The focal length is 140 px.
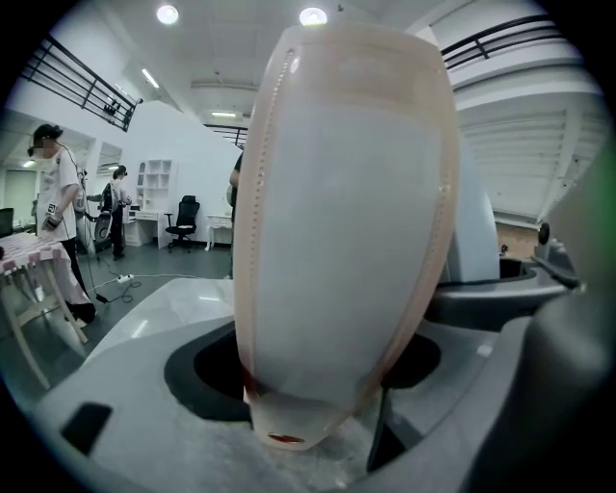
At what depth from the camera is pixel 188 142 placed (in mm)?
2290

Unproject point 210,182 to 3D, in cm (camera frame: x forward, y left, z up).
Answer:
(269.8, 212.3, 128.5)

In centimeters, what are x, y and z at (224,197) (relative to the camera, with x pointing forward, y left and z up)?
(288.7, 183.1, 96.1)

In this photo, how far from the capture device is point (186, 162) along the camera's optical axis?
2385mm

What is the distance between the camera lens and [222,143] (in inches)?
102.34

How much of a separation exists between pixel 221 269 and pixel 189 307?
2.070 m

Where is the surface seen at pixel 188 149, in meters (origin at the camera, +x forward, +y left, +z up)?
(2.330, 2.623, 2.014)

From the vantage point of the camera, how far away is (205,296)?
339 millimetres

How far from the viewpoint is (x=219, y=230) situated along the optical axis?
2976 mm

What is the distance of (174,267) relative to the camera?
172.0cm

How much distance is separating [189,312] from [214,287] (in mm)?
127

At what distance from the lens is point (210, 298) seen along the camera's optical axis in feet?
1.090

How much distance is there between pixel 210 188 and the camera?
107.11 inches

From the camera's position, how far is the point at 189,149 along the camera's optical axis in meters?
2.339
